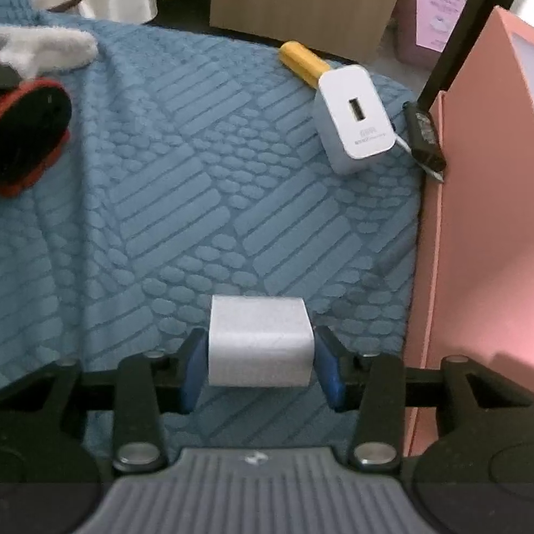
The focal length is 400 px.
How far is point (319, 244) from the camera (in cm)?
24.2
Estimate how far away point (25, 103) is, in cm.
19.3
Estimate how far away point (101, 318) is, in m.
0.20
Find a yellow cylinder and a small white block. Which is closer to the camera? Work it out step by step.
Yellow cylinder: pixel (295, 55), depth: about 28.7 cm
Small white block: pixel (262, 340), depth: about 12.7 cm
Comparison: 12.7 < 28.7
Closer to the camera: small white block
